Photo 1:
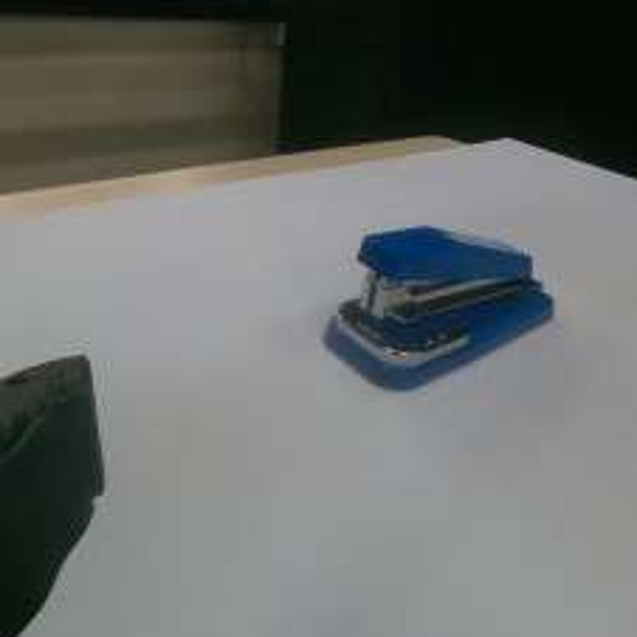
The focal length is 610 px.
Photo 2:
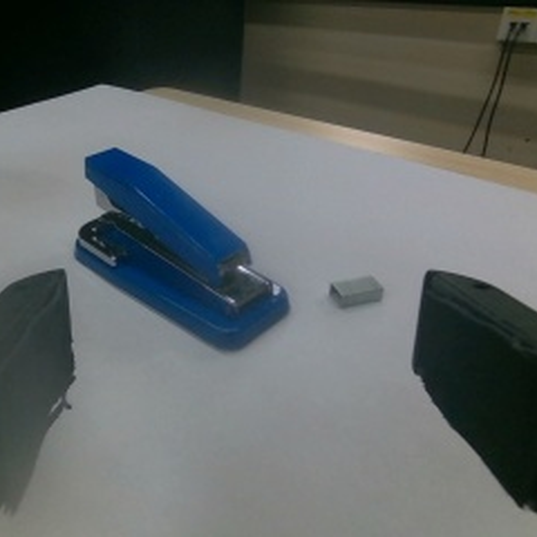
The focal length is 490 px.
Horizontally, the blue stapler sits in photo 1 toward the right.
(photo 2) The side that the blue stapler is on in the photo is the left.
